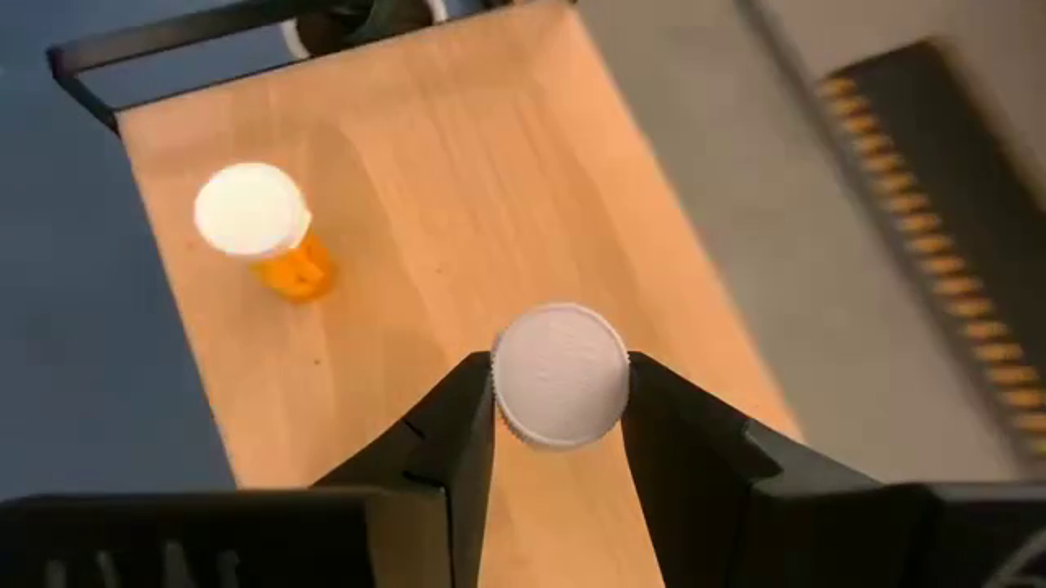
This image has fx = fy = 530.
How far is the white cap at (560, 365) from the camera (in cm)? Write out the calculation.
Actual span ≈ 2.7 cm
Opposite edges: (560, 304), (560, 448)
Span in pixels = 448 - 304 = 144 px
Depth = focal length × actual span / span in pixels = 530 × 2.7 / 144 = 9.9 cm
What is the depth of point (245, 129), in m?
0.206
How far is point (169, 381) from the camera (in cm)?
31.6
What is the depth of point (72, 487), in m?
0.295
